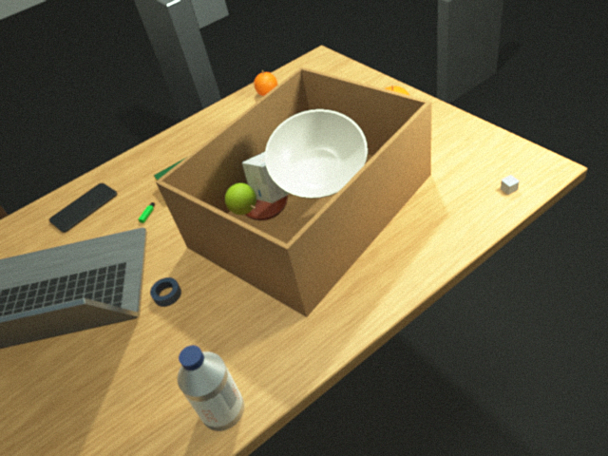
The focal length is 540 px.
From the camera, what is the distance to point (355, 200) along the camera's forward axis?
2.854 feet

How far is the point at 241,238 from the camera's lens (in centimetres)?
84.6

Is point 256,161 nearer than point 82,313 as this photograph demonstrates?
No

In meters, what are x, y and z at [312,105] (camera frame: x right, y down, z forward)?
(0.017, -0.261, 1.159)

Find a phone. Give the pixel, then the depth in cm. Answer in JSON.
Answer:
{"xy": [83, 207], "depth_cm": 117.2}

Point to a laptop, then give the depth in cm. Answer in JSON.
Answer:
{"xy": [70, 279], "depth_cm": 101.9}

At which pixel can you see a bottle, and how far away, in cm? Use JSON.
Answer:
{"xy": [210, 389], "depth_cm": 70.0}

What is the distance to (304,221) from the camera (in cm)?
103.6

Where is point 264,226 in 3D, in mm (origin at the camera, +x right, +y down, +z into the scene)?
(-76, -3, 1045)

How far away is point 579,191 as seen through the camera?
7.021 feet

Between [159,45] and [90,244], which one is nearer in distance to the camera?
[90,244]

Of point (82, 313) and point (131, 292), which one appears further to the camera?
point (131, 292)

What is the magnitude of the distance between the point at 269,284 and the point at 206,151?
27.4 centimetres

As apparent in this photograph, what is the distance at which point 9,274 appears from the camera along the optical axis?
1059mm

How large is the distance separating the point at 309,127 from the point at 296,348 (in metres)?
0.408

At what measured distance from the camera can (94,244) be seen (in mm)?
1078

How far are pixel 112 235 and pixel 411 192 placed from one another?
59.8cm

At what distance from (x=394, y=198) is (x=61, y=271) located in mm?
648

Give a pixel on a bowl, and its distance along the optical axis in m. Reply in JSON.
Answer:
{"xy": [315, 153], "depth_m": 1.009}

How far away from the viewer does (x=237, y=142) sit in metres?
1.035

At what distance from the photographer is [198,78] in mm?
2273
